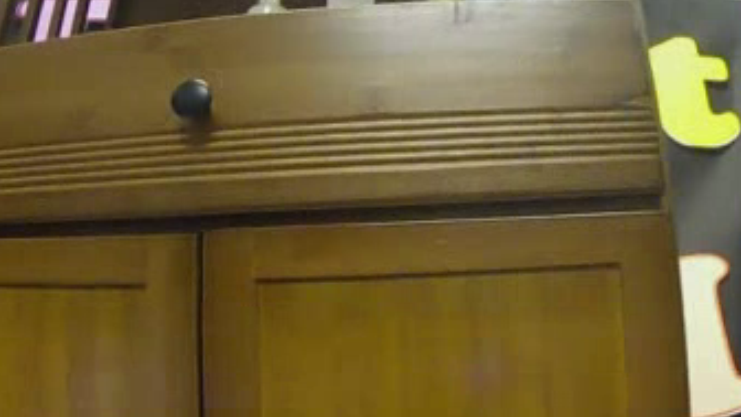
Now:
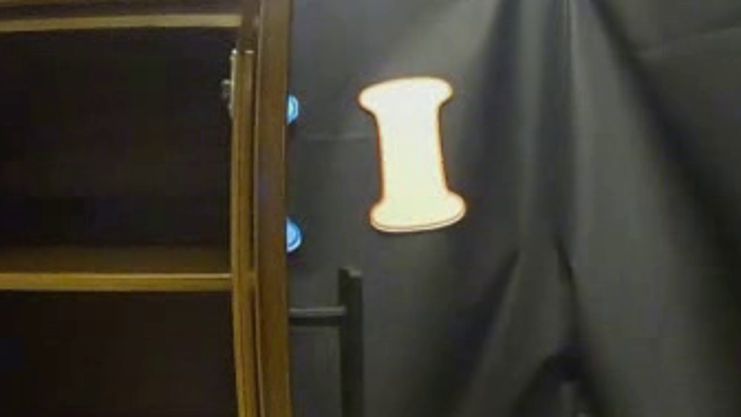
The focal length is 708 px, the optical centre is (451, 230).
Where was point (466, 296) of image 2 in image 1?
out of view
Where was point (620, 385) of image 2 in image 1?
out of view
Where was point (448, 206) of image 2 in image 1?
out of view
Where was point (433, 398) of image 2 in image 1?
out of view
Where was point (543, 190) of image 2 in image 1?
out of view
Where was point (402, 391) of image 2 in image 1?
out of view
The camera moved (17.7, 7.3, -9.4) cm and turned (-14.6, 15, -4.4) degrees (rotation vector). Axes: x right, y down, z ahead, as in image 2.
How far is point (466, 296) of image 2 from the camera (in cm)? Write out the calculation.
Match in image 1: out of view, so can't triangulate
Depth ≈ 141.8 cm
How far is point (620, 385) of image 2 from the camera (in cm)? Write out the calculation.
Match in image 1: out of view, so can't triangulate
Depth ≈ 112.2 cm
